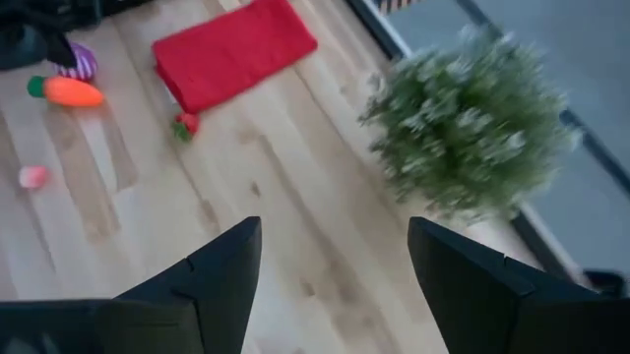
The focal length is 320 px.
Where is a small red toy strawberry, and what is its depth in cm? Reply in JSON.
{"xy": [184, 126], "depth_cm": 42.7}
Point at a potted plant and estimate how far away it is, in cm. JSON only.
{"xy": [467, 106], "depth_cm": 25.7}
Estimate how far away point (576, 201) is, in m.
1.451
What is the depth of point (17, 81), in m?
0.465
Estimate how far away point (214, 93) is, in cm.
46.2
